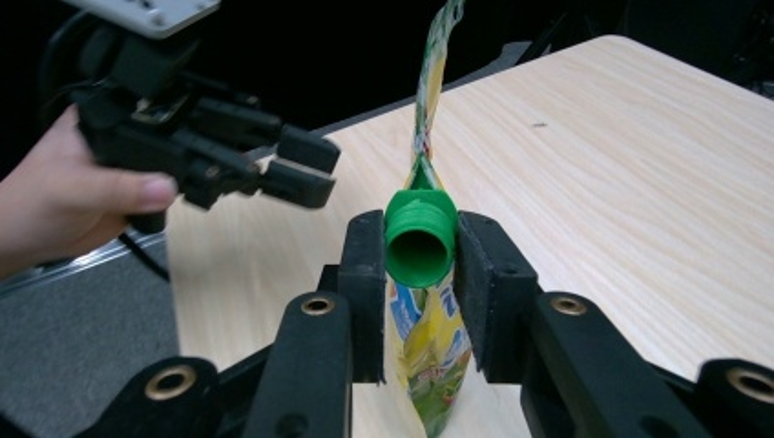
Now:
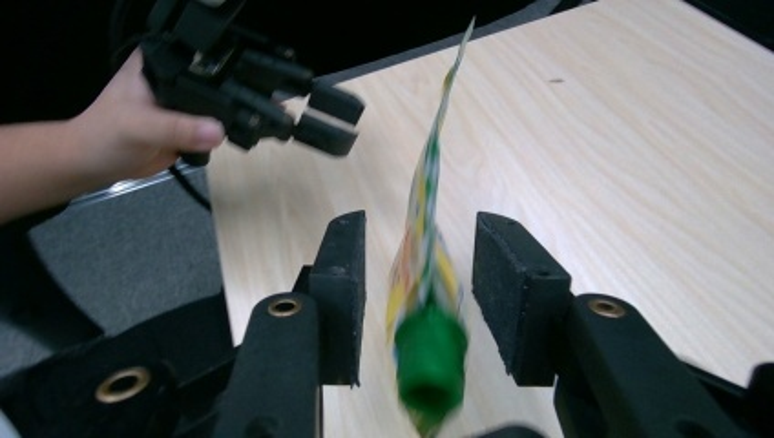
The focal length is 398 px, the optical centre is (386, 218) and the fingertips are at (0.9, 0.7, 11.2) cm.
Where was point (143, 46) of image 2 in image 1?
[78, 98]
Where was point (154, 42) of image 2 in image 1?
[89, 91]
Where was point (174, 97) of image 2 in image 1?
[114, 152]
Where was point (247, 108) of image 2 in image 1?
[203, 158]
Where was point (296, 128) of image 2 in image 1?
[263, 178]
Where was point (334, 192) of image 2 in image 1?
[311, 250]
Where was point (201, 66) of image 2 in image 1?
[147, 114]
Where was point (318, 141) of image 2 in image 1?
[289, 192]
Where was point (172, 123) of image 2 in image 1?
[112, 181]
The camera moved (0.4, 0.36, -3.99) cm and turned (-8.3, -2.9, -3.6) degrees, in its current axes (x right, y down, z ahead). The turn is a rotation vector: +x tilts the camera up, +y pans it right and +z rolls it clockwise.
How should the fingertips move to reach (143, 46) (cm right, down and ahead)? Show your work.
In image 1: (78, 98)
Lens distortion: small
Without the rotation = (78, 98) rotated by (8.3, 2.9, 3.6) degrees = (102, 18)
Disparity in x = 102 − 143 = -41 px
Pixels from centre = 102 − 386 = -284 px
Depth = (focal length × move right − pixels from centre × move ahead) ÷ disparity = (398 × 0.4 − (-284) × (-3.99)) ÷ (-41) = (159.2 − 1133.16) ÷ (-41) = -973.96 ÷ (-41) = 23.8 cm
Right of the camera ≈ -14.7 cm
Down from the camera ≈ -10.4 cm
Offset = (right, down, depth) − fingertips = (-14.7, -10.4, 23.8) − (0.9, 0.7, 11.2) = (-15.6, -11.1, 12.6) cm
Between the fingers? no
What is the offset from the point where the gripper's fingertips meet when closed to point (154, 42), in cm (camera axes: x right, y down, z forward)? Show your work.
In image 1: (89, 91)
Lens distortion: small
Without the rotation = (89, 91) rotated by (8.3, 2.9, 3.6) degrees = (113, 11)
Disparity in x = 113 − 154 = -41 px
Pixels from centre = 113 − 386 = -273 px
Depth = (focal length × move right − pixels from centre × move ahead) ÷ disparity = (398 × 0.4 − (-273) × (-3.99)) ÷ (-41) = (159.2 − 1089.27) ÷ (-41) = -930.07 ÷ (-41) = 22.7 cm
Right of the camera ≈ -13.4 cm
Down from the camera ≈ -10.1 cm
Offset = (right, down, depth) − fingertips = (-13.4, -10.1, 22.7) − (0.9, 0.7, 11.2) = (-14.3, -10.8, 11.5) cm
Between the fingers? no
